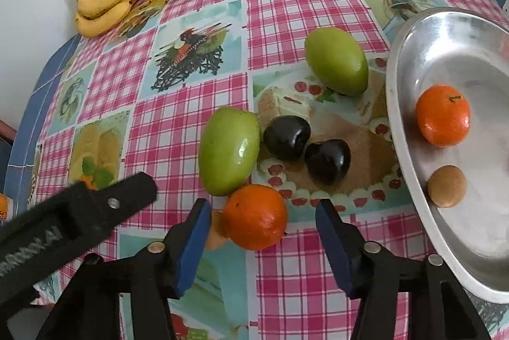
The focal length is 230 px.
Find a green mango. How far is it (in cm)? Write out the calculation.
Pixel: (230, 155)
Edges: (220, 196), (236, 108)
Size in the image = √((236 - 220)² + (196 - 108)²) = 89 px
Physical size ≈ 5.3 cm
Depth = focal length · physical size / size in the image = 230 · 5.3 / 89 = 13.7 cm
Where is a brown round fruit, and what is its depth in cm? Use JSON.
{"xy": [447, 186], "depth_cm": 9.7}
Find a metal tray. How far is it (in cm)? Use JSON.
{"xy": [404, 150], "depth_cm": 9.9}
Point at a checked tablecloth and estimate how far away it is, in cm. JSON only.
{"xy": [300, 280], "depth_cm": 11.7}
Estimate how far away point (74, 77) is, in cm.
29.3
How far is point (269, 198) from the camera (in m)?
0.12
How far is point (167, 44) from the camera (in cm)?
23.2
